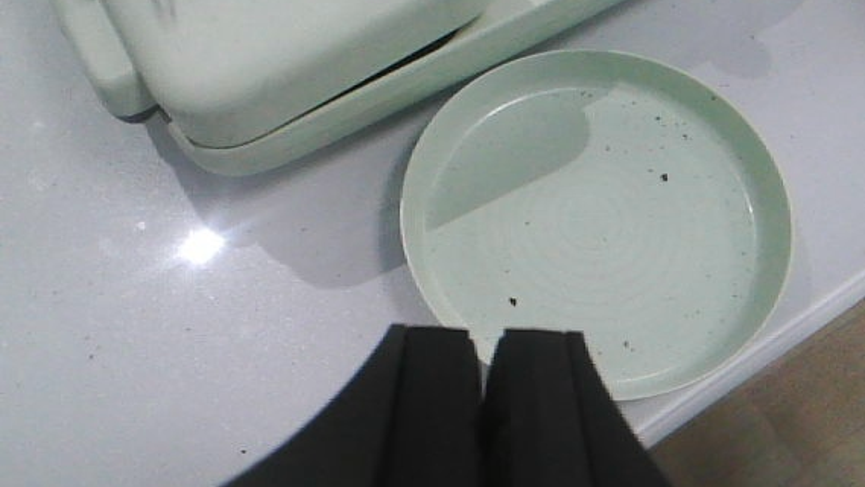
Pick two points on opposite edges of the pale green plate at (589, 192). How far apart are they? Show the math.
True span ≈ 18.5 cm
Edge pixels: (410, 166), (784, 272)
Span in the image = sqrt((784 - 410)^2 + (272 - 166)^2) = 389 px
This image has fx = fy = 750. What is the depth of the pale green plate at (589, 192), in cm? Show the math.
Depth = focal length * true span / span in the image = 750 * 18.5 / 389 = 35.7 cm
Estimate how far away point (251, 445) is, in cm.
32.9
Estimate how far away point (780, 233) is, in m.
0.361
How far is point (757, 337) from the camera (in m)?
0.352
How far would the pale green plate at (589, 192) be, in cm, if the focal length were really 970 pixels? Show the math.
Depth = focal length * true span / span in the image = 970 * 18.5 / 389 = 46.1 cm
